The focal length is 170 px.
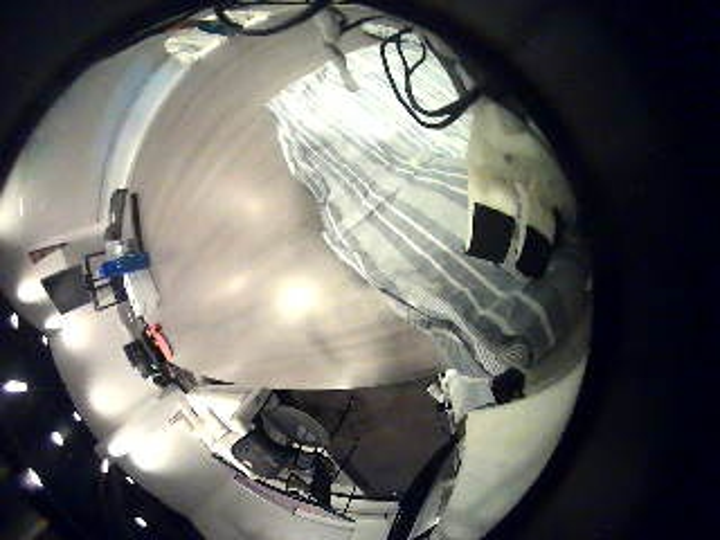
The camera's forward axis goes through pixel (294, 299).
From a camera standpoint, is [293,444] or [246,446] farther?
[293,444]

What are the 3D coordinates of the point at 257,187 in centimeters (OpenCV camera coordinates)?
(-6.3, -19.9, 26.2)

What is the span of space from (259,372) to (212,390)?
1.942m

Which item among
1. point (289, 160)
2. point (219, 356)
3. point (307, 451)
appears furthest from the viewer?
point (307, 451)

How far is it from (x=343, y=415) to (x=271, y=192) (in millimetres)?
1566

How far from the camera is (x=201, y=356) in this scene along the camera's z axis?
1.903 ft

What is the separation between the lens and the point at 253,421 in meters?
1.182

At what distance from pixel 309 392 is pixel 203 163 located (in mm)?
1767

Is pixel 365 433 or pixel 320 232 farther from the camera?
pixel 365 433

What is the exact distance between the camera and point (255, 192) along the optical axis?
0.877 feet

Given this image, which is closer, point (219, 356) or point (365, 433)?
point (219, 356)

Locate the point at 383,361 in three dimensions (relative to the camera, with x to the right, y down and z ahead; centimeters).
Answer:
(15.4, 10.5, 25.5)

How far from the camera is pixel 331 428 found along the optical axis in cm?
154.7

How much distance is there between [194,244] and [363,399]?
1589mm

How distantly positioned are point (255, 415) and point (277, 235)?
148.1cm

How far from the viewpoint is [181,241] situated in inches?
16.57

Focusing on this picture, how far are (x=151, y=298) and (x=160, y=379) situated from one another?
15.452 feet

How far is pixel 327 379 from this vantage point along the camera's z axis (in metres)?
0.323

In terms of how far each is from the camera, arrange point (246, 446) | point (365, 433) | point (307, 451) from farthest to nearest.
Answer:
1. point (365, 433)
2. point (307, 451)
3. point (246, 446)

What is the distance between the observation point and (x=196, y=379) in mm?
2601

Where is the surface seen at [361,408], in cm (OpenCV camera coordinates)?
(62.0, 99.4, 130.0)

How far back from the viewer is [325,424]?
1.566 m

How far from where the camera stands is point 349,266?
23.7cm
